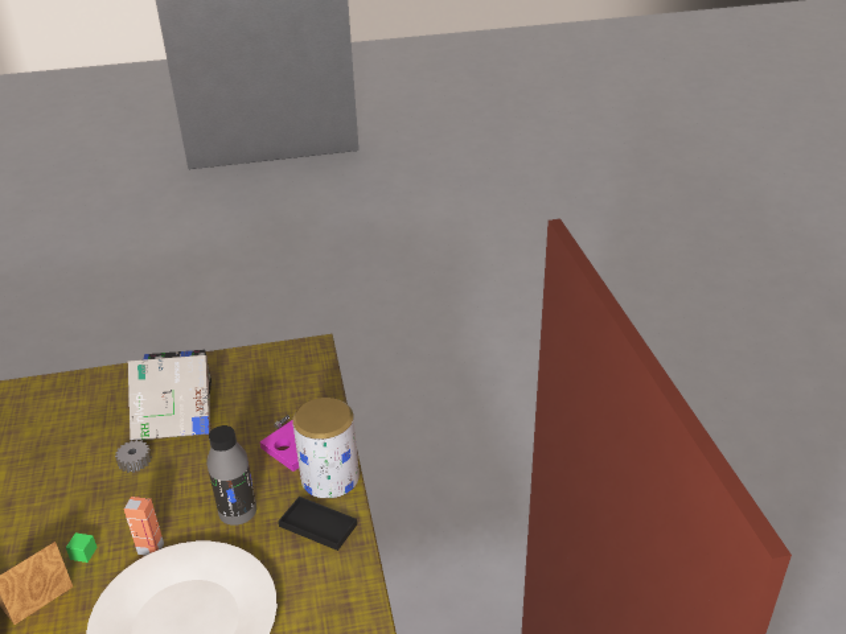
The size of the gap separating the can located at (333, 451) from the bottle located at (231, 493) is 6.1cm.
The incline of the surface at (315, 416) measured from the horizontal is 0 deg.
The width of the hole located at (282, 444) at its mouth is 2.2cm.
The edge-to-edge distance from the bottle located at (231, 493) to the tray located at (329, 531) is 3.8cm.
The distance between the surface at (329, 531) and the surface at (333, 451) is 9.8cm.
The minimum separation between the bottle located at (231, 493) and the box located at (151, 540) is 7.1cm.
